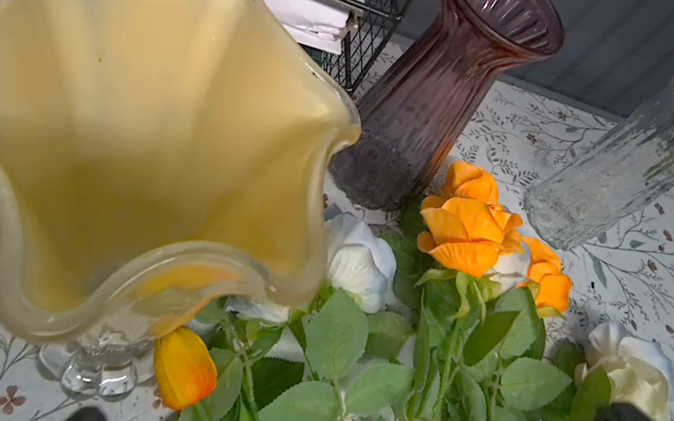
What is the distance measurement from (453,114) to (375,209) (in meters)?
0.125

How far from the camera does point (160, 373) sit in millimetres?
320

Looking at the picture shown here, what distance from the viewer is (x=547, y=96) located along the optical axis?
2.294 ft

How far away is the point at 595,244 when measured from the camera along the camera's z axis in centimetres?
59.2

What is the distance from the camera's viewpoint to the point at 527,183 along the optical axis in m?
0.594

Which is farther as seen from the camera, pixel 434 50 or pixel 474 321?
pixel 474 321

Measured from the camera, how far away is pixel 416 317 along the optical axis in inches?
17.46

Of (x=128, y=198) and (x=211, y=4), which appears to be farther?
(x=128, y=198)

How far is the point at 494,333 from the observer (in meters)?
0.386

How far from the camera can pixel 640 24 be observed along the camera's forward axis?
63.7cm

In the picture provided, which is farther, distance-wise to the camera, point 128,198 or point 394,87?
point 394,87

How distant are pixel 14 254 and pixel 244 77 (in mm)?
115

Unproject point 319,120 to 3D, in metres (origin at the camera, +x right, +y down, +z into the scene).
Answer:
(-0.007, -0.036, 0.208)

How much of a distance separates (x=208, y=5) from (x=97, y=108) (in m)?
0.066

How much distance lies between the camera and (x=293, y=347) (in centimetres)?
40.0

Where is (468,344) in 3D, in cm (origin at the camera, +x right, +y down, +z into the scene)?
(9.9, 9.2, 39.1)

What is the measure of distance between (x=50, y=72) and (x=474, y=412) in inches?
13.45

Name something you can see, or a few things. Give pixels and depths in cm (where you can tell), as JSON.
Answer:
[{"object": "creamy-yellow vase", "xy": [112, 130], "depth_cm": 23.5}, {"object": "clear glass vase", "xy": [636, 163]}, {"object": "purple vase", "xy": [456, 76], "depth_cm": 36.0}]
